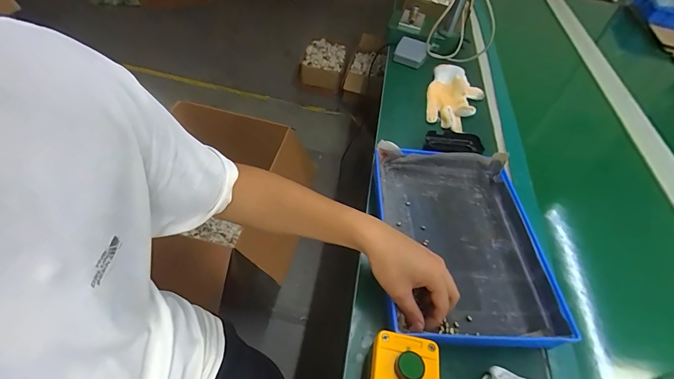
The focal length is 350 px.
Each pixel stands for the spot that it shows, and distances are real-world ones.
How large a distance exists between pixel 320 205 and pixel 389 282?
5.01 inches

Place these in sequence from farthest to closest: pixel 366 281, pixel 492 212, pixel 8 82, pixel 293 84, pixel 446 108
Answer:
pixel 293 84, pixel 446 108, pixel 492 212, pixel 366 281, pixel 8 82

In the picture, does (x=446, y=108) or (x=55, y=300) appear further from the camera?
(x=446, y=108)

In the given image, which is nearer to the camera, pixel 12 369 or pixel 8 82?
pixel 8 82

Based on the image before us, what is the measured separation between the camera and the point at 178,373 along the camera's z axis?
45.2 cm

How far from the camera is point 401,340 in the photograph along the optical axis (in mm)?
372

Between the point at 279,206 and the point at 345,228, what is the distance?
9.4 cm

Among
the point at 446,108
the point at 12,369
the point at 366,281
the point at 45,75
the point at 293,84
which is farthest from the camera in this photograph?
the point at 293,84

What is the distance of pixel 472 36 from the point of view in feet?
3.580

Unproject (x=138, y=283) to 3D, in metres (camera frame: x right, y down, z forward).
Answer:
(-0.222, 0.104, 0.388)

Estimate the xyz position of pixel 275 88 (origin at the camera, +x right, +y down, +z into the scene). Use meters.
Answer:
(-0.384, -0.627, 2.150)

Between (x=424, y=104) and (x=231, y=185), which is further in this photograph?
(x=424, y=104)

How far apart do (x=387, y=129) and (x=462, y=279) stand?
396 millimetres

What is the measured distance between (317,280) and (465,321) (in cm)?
92.1

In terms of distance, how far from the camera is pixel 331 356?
1.224 metres

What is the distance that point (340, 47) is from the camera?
2072 millimetres

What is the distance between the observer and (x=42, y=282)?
23.7 cm

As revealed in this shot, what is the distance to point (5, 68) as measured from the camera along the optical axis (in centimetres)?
20.1

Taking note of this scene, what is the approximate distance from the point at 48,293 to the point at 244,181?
0.259 m

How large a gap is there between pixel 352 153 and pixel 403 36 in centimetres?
80.1

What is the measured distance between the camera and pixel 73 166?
235mm

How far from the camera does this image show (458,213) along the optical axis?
22.58 inches

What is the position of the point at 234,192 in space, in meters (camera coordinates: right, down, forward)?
(-0.141, 0.004, 0.476)
